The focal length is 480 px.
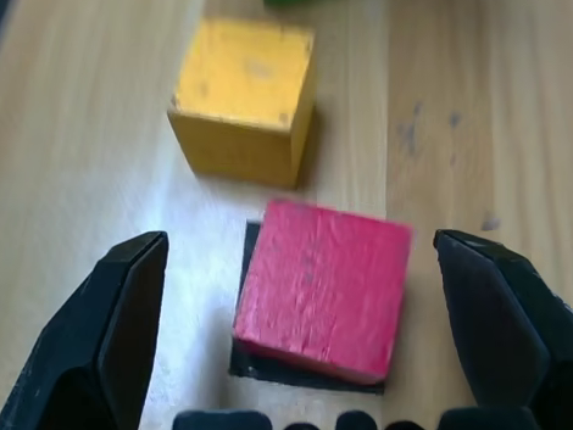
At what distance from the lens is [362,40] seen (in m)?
0.206

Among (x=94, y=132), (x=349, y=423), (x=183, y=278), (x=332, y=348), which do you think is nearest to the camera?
(x=349, y=423)

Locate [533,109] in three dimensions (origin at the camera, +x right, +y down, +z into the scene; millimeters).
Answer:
(94, -41, 191)

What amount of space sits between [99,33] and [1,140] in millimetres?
64

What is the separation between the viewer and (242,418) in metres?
0.062

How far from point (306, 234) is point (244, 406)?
0.203 ft

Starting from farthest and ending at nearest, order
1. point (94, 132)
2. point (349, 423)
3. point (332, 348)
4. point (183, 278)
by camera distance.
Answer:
point (94, 132), point (183, 278), point (332, 348), point (349, 423)

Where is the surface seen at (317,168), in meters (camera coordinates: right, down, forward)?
(0.011, -0.017, 0.182)

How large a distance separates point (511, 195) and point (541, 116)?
0.037 meters

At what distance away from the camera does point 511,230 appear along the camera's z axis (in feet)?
0.562

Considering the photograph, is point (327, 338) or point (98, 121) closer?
point (327, 338)

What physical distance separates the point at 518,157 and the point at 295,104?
90 millimetres

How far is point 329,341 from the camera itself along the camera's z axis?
119mm

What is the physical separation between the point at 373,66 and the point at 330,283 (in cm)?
11.2

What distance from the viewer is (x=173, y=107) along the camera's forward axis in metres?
0.149

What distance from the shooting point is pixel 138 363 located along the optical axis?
97 mm

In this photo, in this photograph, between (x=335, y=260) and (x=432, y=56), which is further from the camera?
(x=432, y=56)

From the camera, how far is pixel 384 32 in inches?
8.16

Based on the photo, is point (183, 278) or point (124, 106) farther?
point (124, 106)

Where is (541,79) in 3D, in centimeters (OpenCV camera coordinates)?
(10.0, -5.3, 19.6)

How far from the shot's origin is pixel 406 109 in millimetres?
192

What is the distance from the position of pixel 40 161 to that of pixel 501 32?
0.642 ft

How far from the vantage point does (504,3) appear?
8.37 inches
